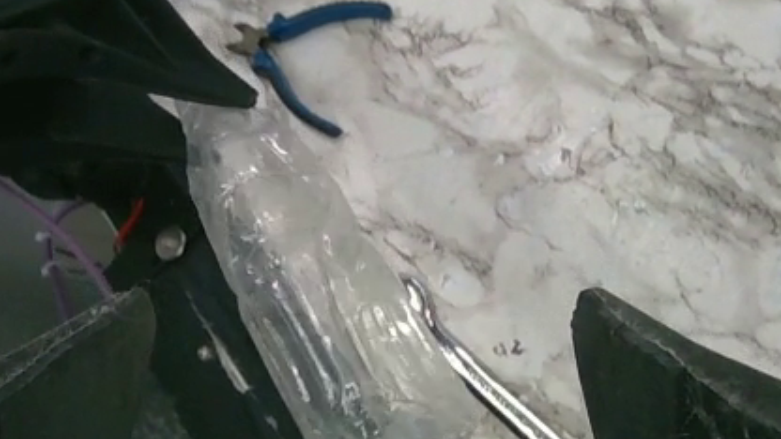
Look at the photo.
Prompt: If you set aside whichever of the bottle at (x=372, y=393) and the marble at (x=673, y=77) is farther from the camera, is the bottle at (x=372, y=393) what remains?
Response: Yes.

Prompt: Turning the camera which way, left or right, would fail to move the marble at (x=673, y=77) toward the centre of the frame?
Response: Left.

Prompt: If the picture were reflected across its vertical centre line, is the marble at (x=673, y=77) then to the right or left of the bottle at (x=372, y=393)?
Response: Left.

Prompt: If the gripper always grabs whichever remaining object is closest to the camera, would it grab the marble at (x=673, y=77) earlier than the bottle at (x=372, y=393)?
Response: No.

